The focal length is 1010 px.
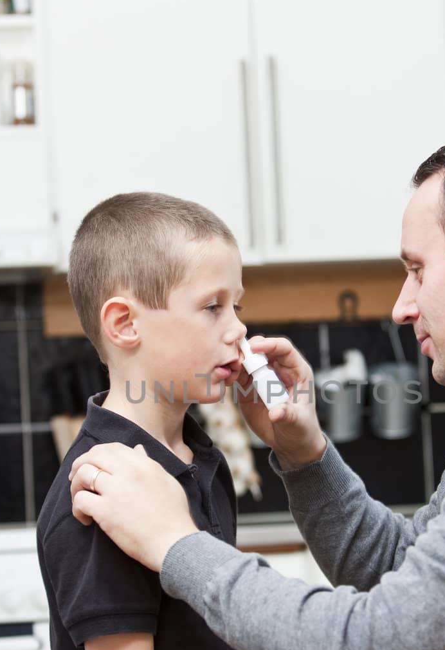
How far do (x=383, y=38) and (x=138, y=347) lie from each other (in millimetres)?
1548

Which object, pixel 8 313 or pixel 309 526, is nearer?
pixel 309 526

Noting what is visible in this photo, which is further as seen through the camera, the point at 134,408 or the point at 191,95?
the point at 191,95

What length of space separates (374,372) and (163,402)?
1.62 m

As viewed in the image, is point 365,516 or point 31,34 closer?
point 365,516

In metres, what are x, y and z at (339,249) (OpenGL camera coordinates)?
(0.27, 0.17, -2.31)

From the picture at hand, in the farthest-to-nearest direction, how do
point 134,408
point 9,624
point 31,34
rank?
point 31,34 > point 9,624 > point 134,408

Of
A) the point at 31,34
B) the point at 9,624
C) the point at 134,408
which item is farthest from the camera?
the point at 31,34

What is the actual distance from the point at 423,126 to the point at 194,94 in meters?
0.53

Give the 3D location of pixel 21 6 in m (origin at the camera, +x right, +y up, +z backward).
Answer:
(-0.46, 0.72, -2.38)

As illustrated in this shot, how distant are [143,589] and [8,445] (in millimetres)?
1765

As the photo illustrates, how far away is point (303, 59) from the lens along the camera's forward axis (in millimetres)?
2323

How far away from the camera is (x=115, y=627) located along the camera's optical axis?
2.85 feet

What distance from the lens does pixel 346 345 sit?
8.63 ft

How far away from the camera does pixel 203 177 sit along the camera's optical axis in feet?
7.56

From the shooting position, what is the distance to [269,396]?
102 cm

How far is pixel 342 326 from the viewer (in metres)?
2.64

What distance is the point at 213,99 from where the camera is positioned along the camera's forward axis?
7.62 feet

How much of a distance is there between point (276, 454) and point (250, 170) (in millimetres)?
1239

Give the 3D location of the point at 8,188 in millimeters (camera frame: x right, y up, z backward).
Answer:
(-483, 307, -2333)

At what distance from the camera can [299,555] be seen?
2007 millimetres

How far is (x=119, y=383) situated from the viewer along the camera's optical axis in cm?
104

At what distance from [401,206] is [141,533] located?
1.59 meters
